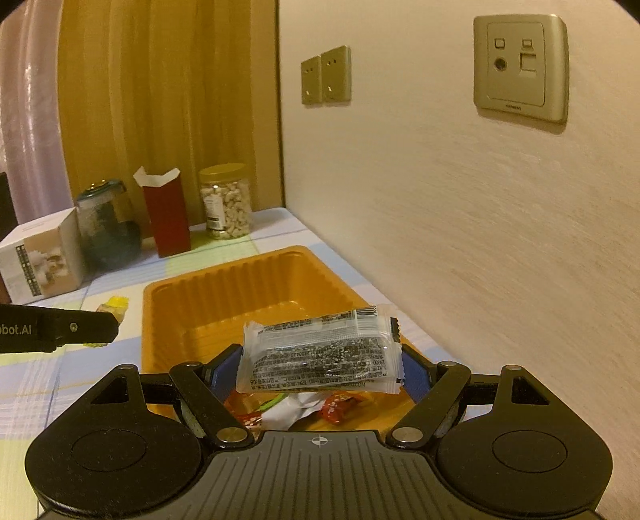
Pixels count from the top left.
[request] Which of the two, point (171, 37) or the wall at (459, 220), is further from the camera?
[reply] point (171, 37)
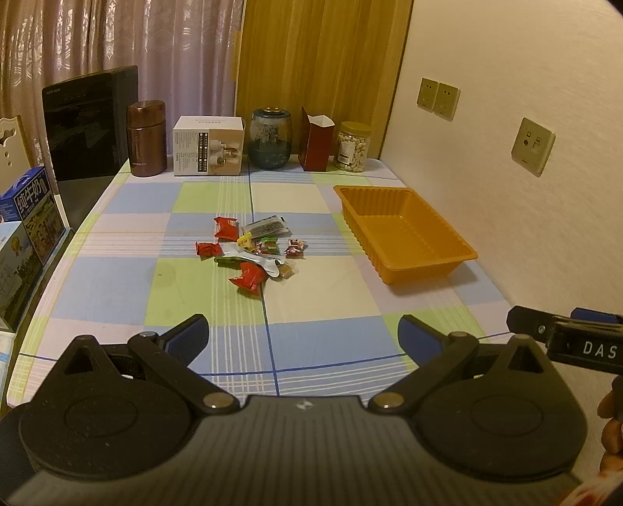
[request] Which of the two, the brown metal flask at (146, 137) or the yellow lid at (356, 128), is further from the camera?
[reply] yellow lid
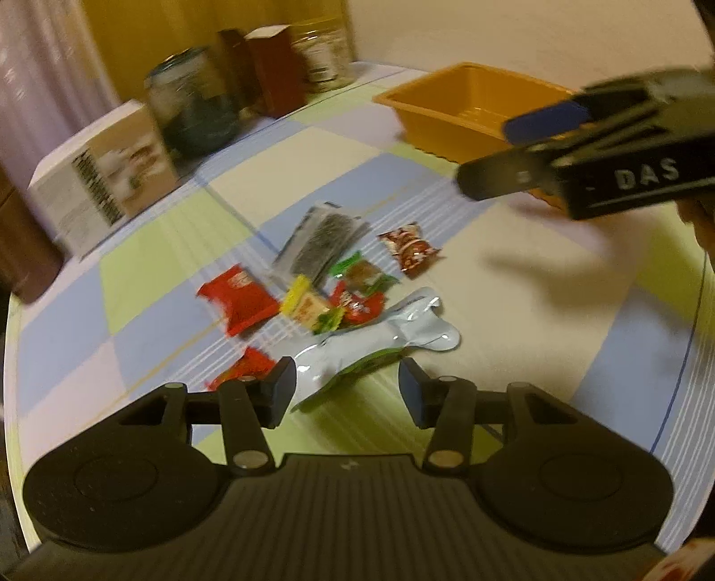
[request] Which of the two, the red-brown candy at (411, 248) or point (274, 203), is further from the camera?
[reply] point (274, 203)
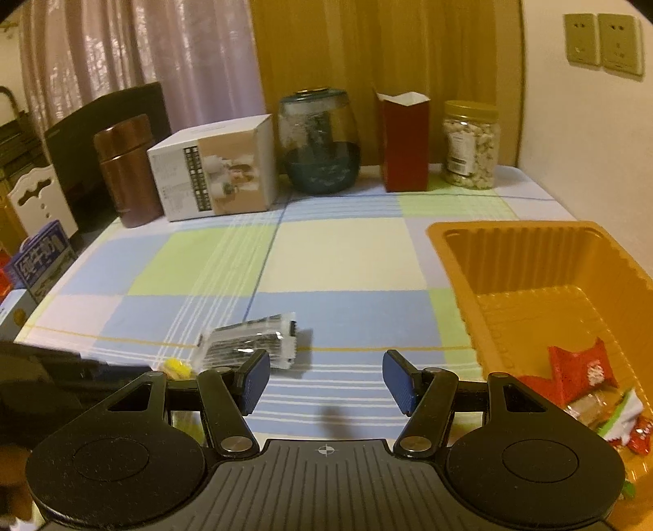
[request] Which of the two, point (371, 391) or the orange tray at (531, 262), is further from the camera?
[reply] orange tray at (531, 262)
